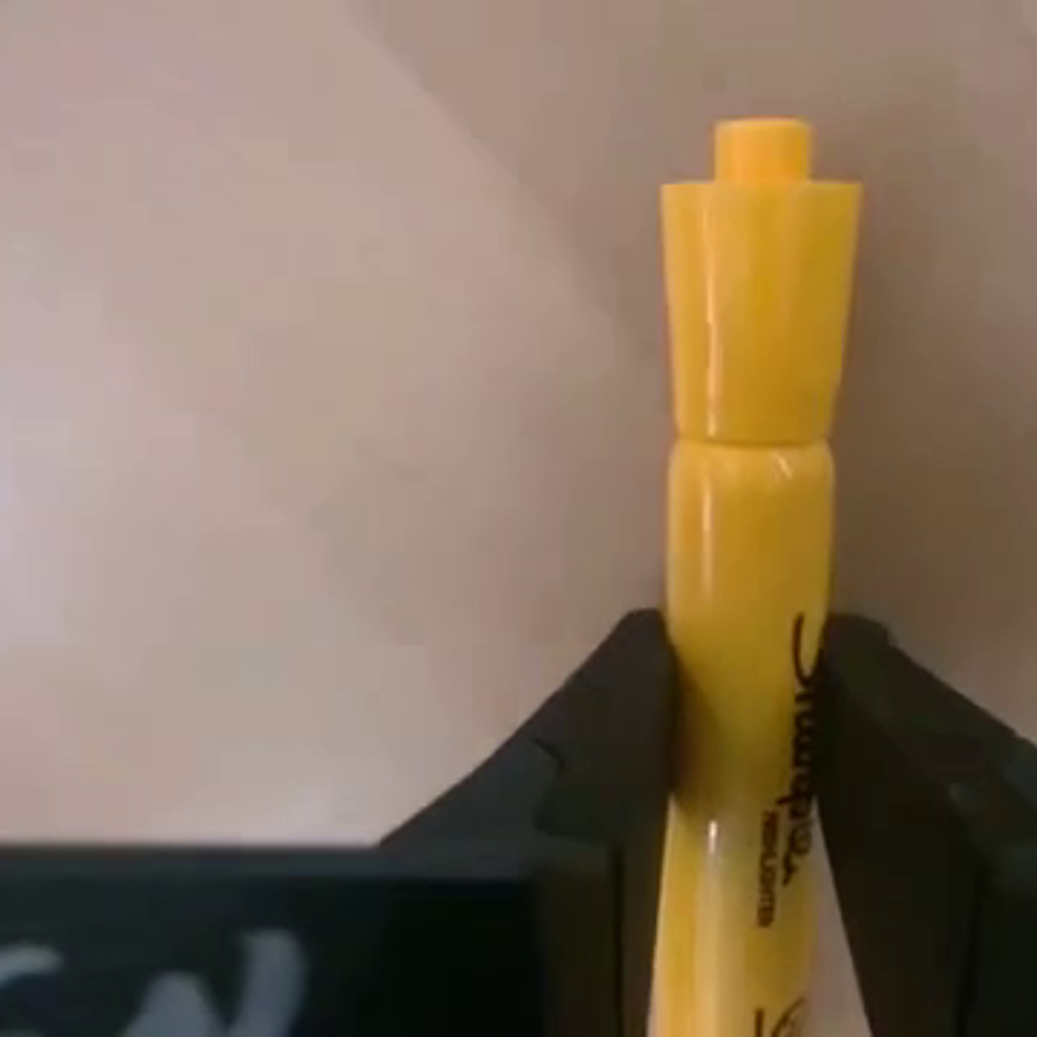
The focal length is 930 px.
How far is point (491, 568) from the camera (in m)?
0.110
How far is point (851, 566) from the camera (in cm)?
10.3
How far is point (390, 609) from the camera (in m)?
0.114
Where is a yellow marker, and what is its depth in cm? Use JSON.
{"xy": [756, 226], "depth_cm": 7.9}
